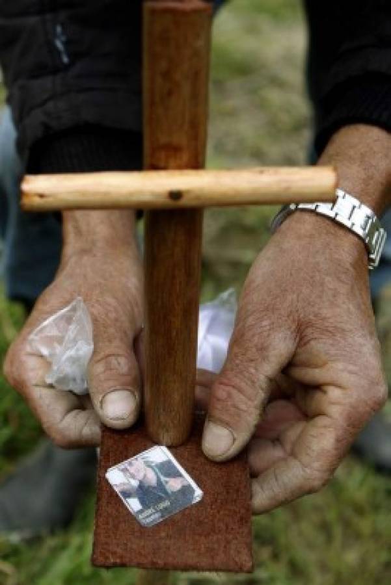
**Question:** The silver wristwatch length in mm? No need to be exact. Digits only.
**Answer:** 70

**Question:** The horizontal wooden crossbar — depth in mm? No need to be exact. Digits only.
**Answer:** 641

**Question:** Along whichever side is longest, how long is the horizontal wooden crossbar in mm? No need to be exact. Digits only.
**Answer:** 162

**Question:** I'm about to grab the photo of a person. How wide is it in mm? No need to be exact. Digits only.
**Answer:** 47

